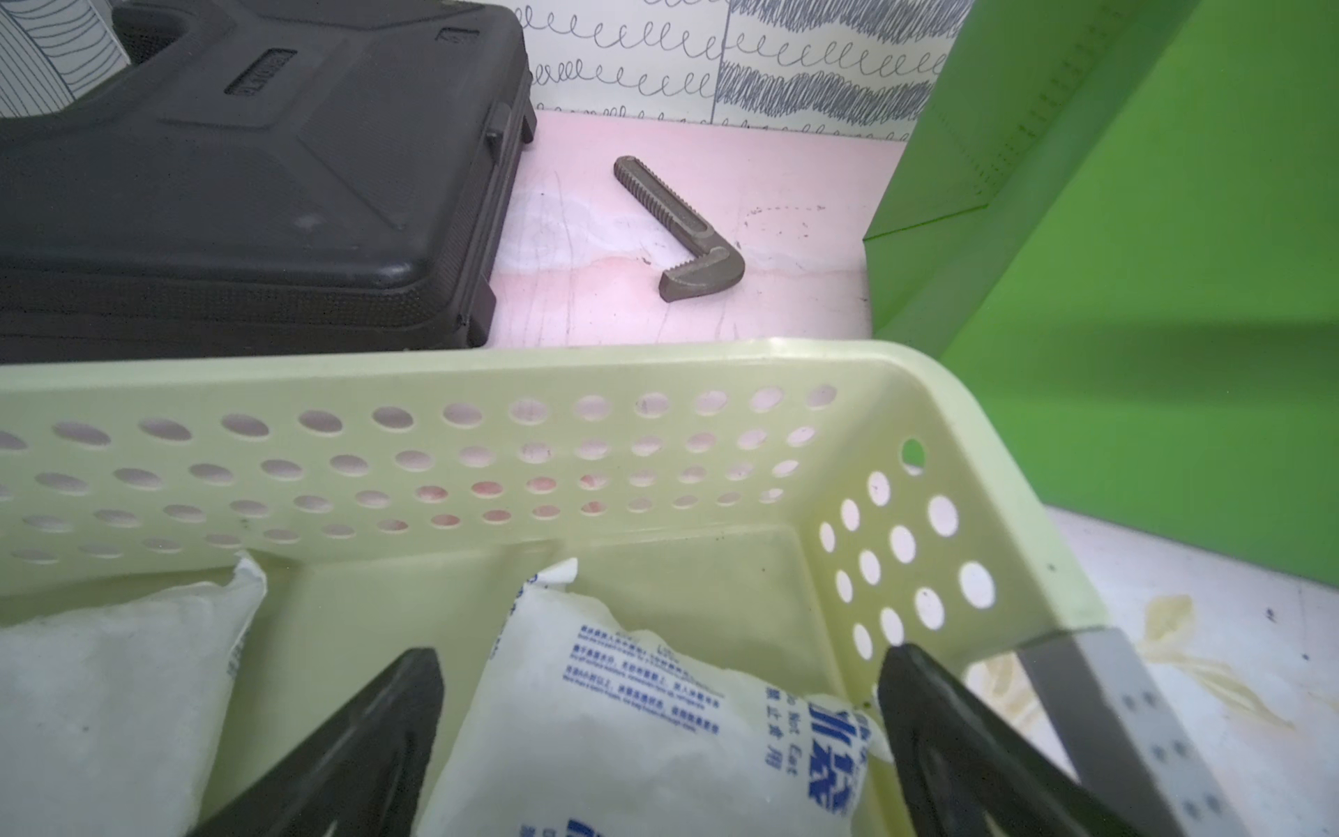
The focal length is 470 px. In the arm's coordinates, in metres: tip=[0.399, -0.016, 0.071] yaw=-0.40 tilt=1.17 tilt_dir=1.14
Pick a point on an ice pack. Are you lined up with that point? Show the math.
Ice pack: pixel (637, 725)
Where the gripper would land if lowered straight down: (656, 693)
Offset right in the image ≈ -0.004 m
Offset up in the image ≈ -0.005 m
Image right, in the arm's axes = (cos(yaw), sin(yaw)) = (cos(-0.40), sin(-0.40)) = (0.921, -0.389)
Image up, in the arm's axes = (-sin(yaw), cos(yaw)) = (0.389, 0.921)
Move = offset right × image right + offset up × image up = -0.004 × (0.921, -0.389) + (-0.005) × (0.389, 0.921) = (-0.006, -0.003) m
Target = tip + move = (0.399, -0.016) + (-0.006, -0.003) = (0.393, -0.019) m
Distance to move = √((-0.006)² + (-0.003)²) = 0.007 m
Lined up (within 0.02 m)? 0.007 < 0.02, so yes
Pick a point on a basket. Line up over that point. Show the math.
Basket: pixel (508, 376)
Where the gripper would land if lowered straight down: (656, 693)
Offset right in the image ≈ -0.036 m
Offset up in the image ≈ 0.051 m
Image right, in the arm's axes = (cos(yaw), sin(yaw)) = (cos(-0.40), sin(-0.40)) = (0.921, -0.389)
Image up, in the arm's axes = (-sin(yaw), cos(yaw)) = (0.389, 0.921)
Move = offset right × image right + offset up × image up = -0.036 × (0.921, -0.389) + 0.051 × (0.389, 0.921) = (-0.013, 0.061) m
Target = tip + move = (0.399, -0.016) + (-0.013, 0.061) = (0.386, 0.045) m
Distance to move = √((-0.013)² + 0.061²) = 0.062 m
Lined up before the move (within 0.02 m)? 0.062 ≥ 0.02, so no
